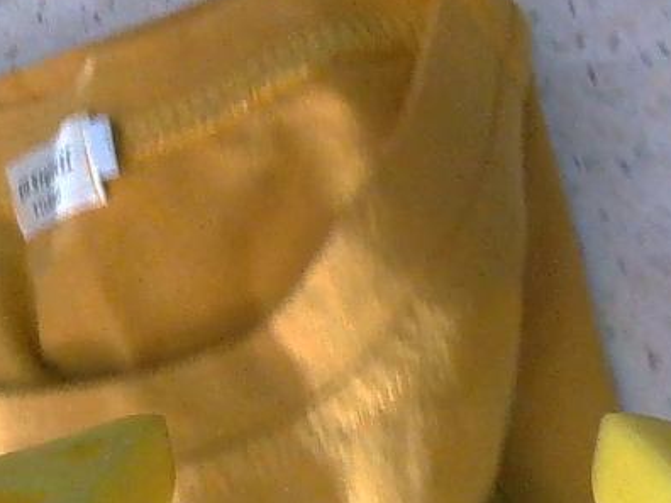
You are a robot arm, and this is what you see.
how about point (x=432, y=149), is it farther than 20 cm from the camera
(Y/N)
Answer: N.
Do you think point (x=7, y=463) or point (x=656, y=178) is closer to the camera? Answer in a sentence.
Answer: That's point (x=7, y=463).
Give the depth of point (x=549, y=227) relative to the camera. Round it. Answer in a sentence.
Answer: Point (x=549, y=227) sits about 13 cm away.
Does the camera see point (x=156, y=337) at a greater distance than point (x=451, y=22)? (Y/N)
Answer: Y.
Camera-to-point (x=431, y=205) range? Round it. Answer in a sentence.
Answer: I'd estimate 11 cm.
